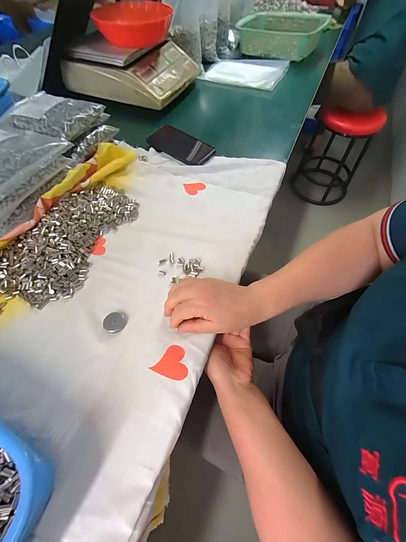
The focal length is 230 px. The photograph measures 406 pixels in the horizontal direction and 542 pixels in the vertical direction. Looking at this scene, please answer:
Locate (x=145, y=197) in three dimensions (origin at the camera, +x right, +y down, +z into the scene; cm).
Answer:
(-11.8, -14.6, 47.0)

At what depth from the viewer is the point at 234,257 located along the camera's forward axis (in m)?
0.388

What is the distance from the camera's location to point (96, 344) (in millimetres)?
303

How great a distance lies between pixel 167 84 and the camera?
2.137ft

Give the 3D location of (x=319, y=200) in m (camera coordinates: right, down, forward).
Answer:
(0.787, -0.463, 1.572)

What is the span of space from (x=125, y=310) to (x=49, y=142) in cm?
33.6

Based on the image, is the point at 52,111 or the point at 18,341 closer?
the point at 18,341

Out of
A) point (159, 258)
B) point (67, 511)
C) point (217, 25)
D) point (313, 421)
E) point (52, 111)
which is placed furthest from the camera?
point (217, 25)

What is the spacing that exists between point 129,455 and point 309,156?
6.414 ft

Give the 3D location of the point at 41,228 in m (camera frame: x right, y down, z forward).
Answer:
(-0.278, -0.070, 0.394)

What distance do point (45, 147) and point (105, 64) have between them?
37.0cm

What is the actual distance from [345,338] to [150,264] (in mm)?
290

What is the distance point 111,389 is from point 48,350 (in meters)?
0.106

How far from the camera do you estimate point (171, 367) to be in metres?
0.287

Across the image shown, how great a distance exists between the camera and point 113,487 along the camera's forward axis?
0.220 meters

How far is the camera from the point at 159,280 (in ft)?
1.184

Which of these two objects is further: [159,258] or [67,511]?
[159,258]

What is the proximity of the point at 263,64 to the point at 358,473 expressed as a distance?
3.492ft

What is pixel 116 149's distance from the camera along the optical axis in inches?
19.64

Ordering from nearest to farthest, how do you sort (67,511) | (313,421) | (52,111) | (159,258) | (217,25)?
(67,511) → (313,421) → (159,258) → (52,111) → (217,25)

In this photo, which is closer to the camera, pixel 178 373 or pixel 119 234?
pixel 178 373

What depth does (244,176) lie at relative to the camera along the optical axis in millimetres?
502

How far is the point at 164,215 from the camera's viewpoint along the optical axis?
1.456 ft
